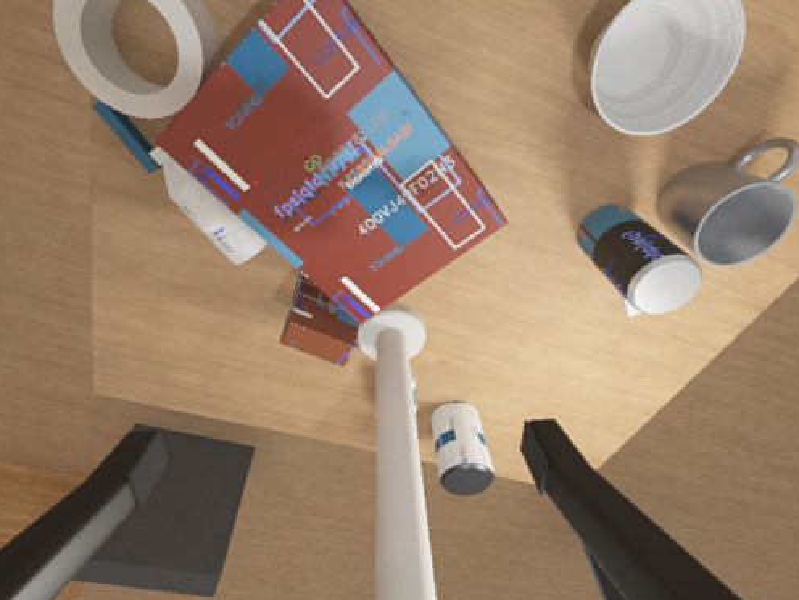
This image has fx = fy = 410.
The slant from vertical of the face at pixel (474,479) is 90°.
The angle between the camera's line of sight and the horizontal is 54°.
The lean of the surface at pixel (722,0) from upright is 18°.
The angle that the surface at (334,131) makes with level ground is 0°.
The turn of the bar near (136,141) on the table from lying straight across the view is 63°.
